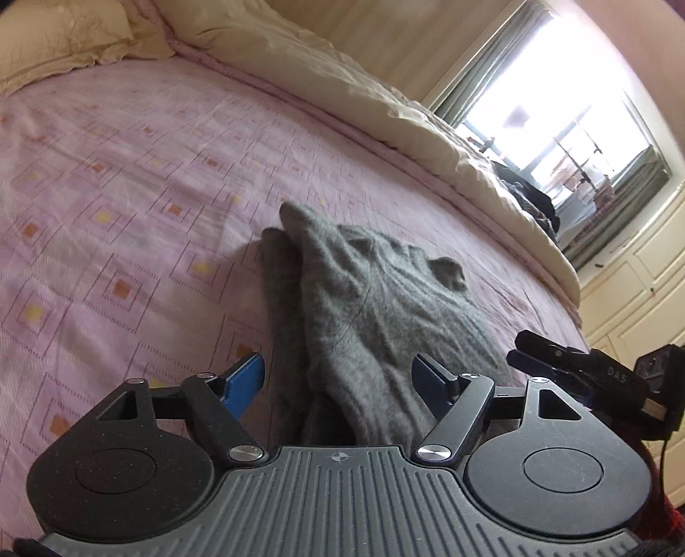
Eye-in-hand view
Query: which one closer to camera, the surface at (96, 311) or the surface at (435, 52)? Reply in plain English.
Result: The surface at (96, 311).
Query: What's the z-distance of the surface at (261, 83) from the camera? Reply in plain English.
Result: Close to 48.4 cm.
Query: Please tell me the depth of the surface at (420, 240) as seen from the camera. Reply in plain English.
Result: Estimated at 41.6 cm.
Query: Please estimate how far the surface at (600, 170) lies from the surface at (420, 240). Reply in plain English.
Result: Estimated: 255.4 cm.
